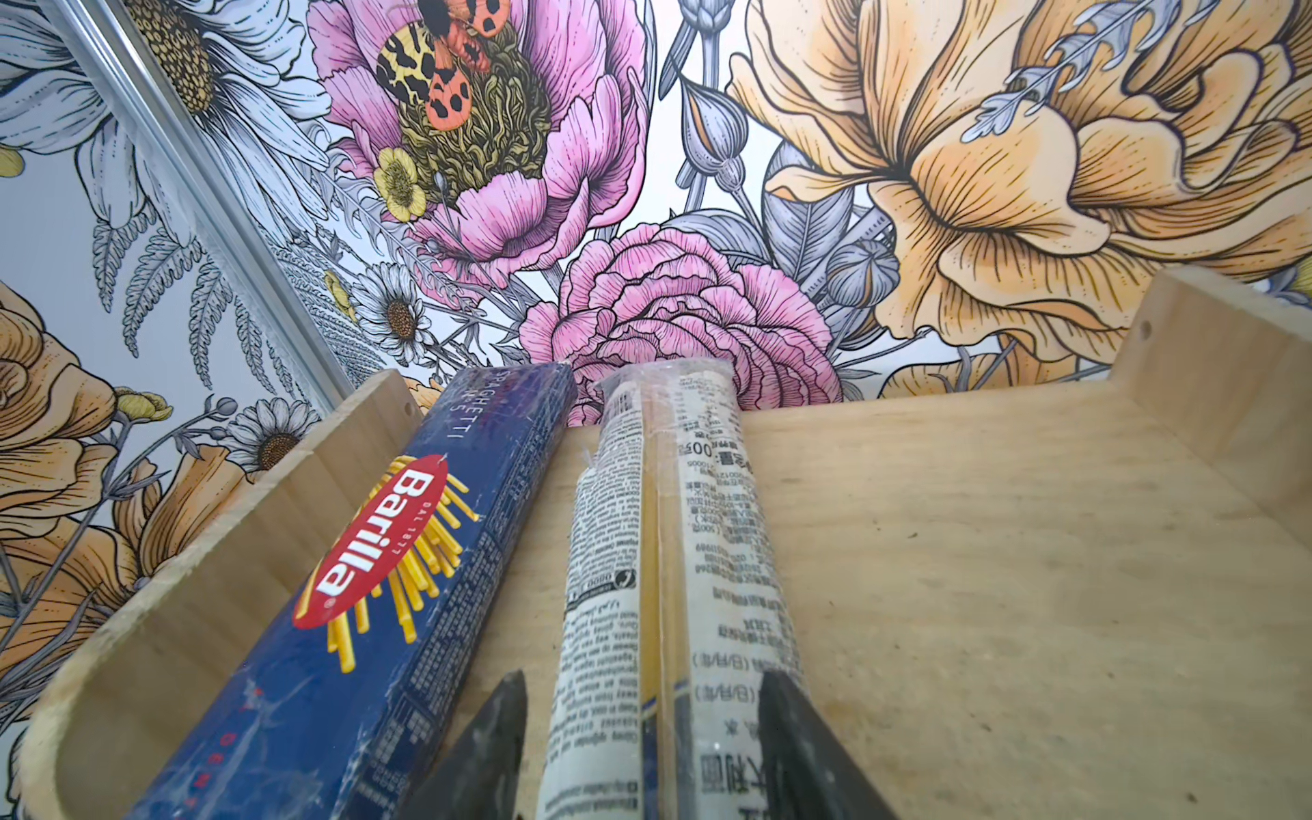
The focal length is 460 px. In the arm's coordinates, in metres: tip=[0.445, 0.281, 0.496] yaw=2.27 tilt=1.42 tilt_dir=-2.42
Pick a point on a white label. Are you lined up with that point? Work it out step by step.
White label: at (594, 741)
Where the gripper would land if lowered straight down: (656, 751)
Error right in the image ≈ -0.014 m
Error up in the image ≈ 0.003 m
Image right, in the arm's axes = (cos(yaw), sin(yaw)) = (cos(2.27), sin(2.27)) = (-0.644, 0.765)
Image up, in the arm's axes = (-sin(yaw), cos(yaw)) = (-0.765, -0.644)
Move = error right × image right + error up × image up = -0.014 × (-0.644, 0.765) + 0.003 × (-0.765, -0.644) = (0.007, -0.013) m
Target = tip + move = (0.445, 0.281) + (0.007, -0.013) = (0.452, 0.268) m
Distance to move = √(0.007² + (-0.013)²) = 0.015 m
Lined up (within 0.02 m)? 0.015 < 0.02, so yes
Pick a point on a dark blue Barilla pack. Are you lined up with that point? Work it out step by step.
Dark blue Barilla pack: at (316, 736)
Where the gripper would land if lowered straight down: (656, 751)
Error right in the image ≈ -0.089 m
Error up in the image ≈ 0.008 m
Image right, in the arm's axes = (cos(yaw), sin(yaw)) = (cos(2.27), sin(2.27)) = (-0.644, 0.765)
Image up, in the arm's axes = (-sin(yaw), cos(yaw)) = (-0.765, -0.644)
Move = error right × image right + error up × image up = -0.089 × (-0.644, 0.765) + 0.008 × (-0.765, -0.644) = (0.051, -0.073) m
Target = tip + move = (0.445, 0.281) + (0.051, -0.073) = (0.496, 0.208) m
Distance to move = √(0.051² + (-0.073)²) = 0.089 m
Lined up (within 0.02 m)? 0.089 ≥ 0.02, so no
